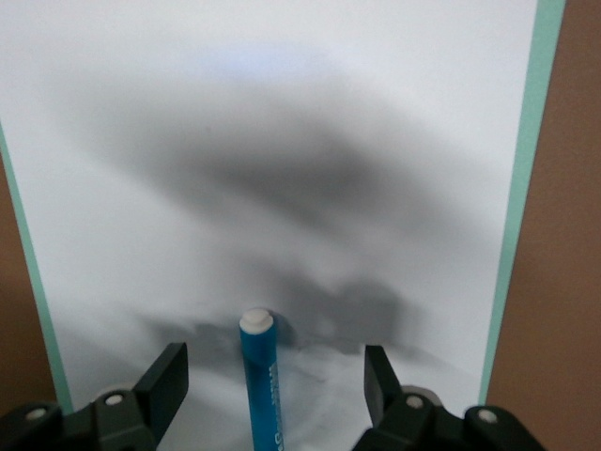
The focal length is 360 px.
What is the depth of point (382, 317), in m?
0.17
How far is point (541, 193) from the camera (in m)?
0.15
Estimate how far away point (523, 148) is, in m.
0.15
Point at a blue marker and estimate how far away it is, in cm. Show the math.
Position in the image: (257, 328)
Edge pixels: (246, 381), (277, 379)
Size in the image = sqrt((277 - 246)^2 + (381 - 379)^2) = 31 px
Physical size: about 1.4 cm
Distance = focal length * physical size / size in the image = 360 * 1.4 / 31 = 16.3 cm
